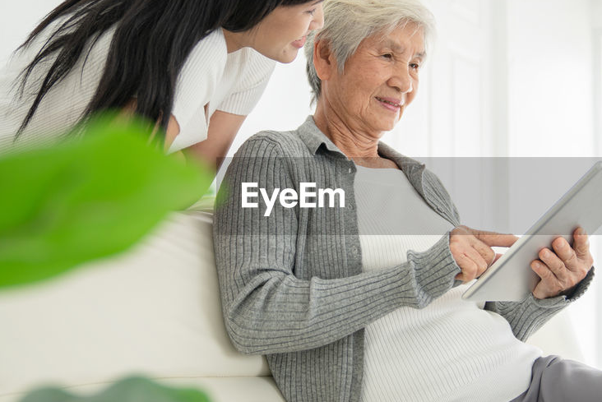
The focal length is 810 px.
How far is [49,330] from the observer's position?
1.03m

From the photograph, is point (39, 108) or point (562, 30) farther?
point (562, 30)

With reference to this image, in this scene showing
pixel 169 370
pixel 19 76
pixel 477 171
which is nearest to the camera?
pixel 169 370

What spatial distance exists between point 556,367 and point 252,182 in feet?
1.87

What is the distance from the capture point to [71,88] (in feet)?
4.36

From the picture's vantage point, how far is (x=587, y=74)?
4.32 metres

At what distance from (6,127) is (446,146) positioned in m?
2.32

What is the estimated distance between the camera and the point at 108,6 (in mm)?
1406

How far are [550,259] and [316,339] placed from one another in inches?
15.9

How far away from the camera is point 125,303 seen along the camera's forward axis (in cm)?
113

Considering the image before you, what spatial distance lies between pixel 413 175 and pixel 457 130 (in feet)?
6.45

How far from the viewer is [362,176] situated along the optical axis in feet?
4.94

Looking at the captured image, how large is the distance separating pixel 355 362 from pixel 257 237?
241mm

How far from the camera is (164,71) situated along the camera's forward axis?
4.24 ft

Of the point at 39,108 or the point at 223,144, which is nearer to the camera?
the point at 39,108

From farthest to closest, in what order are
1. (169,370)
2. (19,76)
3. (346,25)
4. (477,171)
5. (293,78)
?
(477,171), (293,78), (346,25), (19,76), (169,370)

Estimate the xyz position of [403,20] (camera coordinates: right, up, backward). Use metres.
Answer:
(0.21, 0.37, -1.63)

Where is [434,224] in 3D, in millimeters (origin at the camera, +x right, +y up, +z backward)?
(254, -45, -1518)

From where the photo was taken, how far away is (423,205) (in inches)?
60.7

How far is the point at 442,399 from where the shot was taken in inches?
46.1

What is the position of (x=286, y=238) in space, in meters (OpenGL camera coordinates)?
(-0.02, -0.06, -1.28)

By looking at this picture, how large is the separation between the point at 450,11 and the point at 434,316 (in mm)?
2452
